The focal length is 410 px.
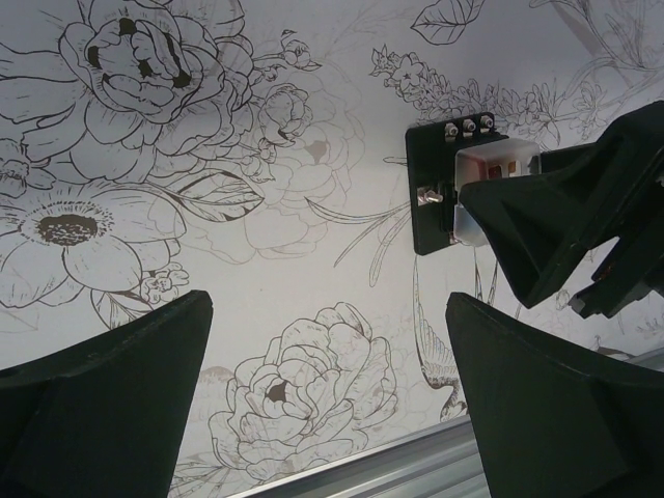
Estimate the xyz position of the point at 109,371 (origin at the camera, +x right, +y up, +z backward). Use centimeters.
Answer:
(-4.6, -2.5, -8.3)

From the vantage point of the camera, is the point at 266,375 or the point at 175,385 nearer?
the point at 175,385

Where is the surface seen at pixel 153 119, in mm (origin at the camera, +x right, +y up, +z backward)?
(-83, 60, -187)

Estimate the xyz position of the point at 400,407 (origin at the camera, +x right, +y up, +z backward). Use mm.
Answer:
(54, -123, -319)

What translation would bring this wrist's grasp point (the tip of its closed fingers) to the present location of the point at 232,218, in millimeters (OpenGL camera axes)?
(-47, 35, -67)

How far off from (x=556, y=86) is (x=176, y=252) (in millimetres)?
288

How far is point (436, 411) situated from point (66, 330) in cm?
27.7

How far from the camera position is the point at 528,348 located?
0.089 metres

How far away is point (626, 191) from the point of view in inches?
5.31

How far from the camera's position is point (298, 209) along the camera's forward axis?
23.2cm

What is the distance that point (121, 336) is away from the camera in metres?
0.097

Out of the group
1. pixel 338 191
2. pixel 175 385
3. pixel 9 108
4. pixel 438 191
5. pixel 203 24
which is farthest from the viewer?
pixel 438 191

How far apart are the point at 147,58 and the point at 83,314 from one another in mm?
124

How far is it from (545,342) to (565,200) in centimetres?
10.0

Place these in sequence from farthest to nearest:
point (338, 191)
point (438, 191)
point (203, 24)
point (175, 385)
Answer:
point (438, 191)
point (338, 191)
point (203, 24)
point (175, 385)

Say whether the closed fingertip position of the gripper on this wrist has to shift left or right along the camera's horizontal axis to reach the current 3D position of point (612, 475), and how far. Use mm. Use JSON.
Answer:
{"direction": "right", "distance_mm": 52}

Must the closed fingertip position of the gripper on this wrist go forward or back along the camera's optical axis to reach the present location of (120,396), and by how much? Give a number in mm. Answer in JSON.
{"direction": "back", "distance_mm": 63}

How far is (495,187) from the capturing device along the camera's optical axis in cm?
21.1

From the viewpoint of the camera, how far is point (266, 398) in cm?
25.9

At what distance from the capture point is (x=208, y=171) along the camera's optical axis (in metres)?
0.204

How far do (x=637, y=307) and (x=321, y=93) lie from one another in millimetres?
443

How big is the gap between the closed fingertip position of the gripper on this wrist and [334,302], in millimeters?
113

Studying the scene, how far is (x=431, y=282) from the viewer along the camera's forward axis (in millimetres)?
295

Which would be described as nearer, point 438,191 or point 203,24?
point 203,24

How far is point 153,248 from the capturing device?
0.202m

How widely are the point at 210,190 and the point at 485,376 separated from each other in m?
0.156
